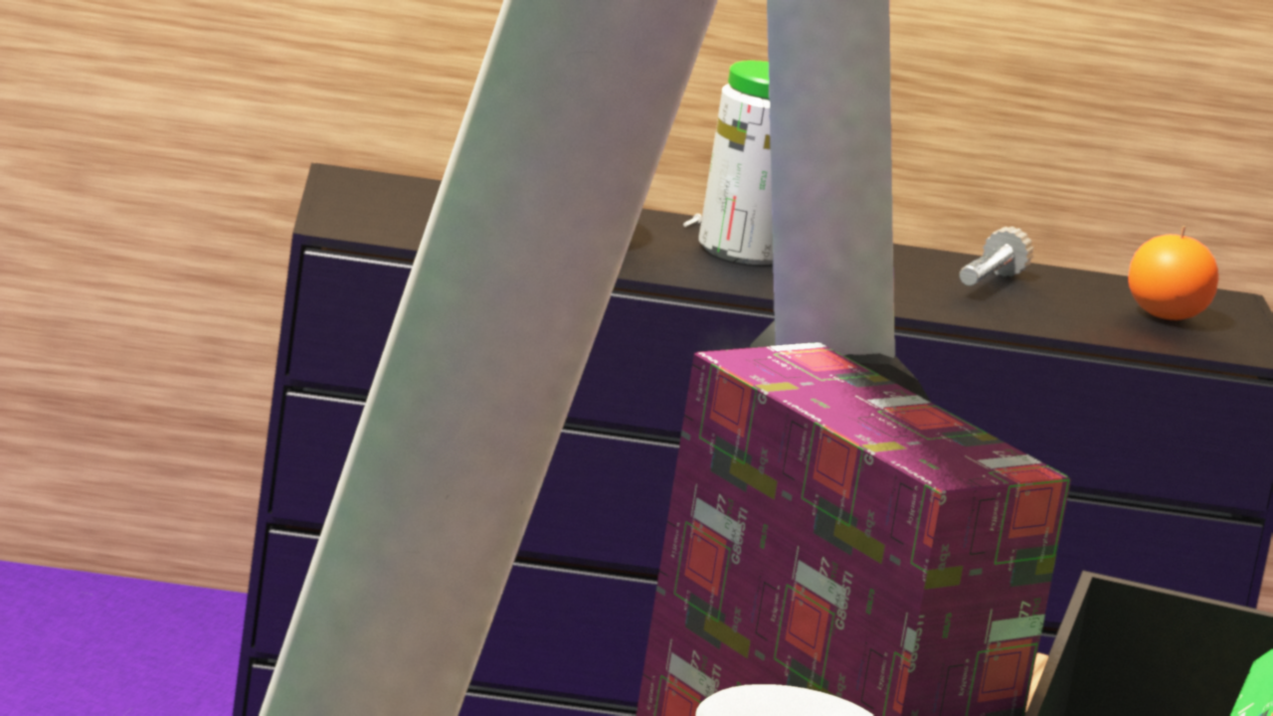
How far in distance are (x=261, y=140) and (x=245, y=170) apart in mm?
33

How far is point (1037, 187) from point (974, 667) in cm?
225.6

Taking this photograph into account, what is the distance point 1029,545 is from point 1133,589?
15.1 centimetres

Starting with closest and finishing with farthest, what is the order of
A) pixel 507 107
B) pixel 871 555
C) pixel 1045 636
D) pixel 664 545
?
1. pixel 507 107
2. pixel 871 555
3. pixel 664 545
4. pixel 1045 636

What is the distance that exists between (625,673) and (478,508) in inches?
77.93

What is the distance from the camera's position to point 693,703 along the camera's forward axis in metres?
1.52

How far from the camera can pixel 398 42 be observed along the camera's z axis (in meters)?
3.61

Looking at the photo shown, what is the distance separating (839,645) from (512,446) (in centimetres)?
40.5

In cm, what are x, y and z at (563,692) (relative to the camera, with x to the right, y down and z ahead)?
(-5.8, 26.5, 304.5)

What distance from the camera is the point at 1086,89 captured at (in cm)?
362.9

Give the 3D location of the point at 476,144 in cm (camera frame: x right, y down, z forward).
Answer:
(-4.3, -5.8, 104.2)

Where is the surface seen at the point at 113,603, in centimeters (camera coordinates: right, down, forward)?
(-50.3, 23.6, 370.4)

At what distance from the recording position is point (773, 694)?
52.87 inches

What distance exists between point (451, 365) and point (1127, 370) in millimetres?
1959

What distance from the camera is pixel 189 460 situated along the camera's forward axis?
3.73m

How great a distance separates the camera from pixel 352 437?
117.20 inches

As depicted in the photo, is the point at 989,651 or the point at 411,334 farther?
the point at 989,651

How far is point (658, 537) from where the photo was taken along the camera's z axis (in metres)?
3.00

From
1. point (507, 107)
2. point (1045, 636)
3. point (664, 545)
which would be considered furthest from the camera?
point (1045, 636)

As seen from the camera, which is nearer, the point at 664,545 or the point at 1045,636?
the point at 664,545

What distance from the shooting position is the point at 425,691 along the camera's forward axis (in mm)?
1095

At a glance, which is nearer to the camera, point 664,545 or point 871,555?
point 871,555

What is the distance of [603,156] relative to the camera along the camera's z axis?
1.03m
